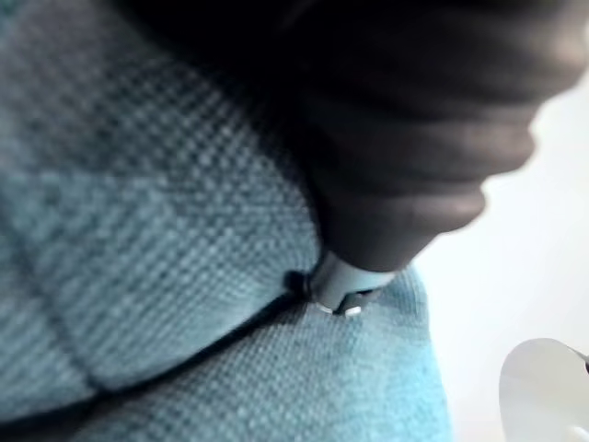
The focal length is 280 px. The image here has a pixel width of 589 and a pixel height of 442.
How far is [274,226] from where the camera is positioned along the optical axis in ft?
0.230

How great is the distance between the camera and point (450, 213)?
2.35 inches

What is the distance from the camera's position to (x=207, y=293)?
0.211 feet

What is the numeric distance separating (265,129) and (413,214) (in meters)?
0.039

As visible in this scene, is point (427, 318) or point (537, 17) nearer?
point (537, 17)

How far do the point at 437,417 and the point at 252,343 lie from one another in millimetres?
79

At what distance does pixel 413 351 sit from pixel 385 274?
0.050 meters

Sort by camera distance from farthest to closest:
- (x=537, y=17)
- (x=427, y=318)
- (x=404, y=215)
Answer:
(x=427, y=318) > (x=404, y=215) > (x=537, y=17)

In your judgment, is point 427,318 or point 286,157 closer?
point 286,157

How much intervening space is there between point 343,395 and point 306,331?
2.1 centimetres

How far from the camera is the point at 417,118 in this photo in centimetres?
5.1

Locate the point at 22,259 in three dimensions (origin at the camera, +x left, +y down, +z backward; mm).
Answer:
(49, 5, -49)

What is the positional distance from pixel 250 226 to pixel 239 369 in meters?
0.037

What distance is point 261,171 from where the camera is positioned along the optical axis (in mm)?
66

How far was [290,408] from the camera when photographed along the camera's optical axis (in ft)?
0.239

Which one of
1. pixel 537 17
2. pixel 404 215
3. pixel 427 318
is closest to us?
pixel 537 17

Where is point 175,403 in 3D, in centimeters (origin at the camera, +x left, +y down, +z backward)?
(2.8, 3.8, -6.1)

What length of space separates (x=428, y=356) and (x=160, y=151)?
120 mm

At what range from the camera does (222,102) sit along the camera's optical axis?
0.062 meters

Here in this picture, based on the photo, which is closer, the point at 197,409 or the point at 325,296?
the point at 197,409

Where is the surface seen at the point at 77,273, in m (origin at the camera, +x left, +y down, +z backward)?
(0.042, 0.008, -0.052)

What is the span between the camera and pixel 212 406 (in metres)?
0.064

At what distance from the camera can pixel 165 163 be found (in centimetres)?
5.6
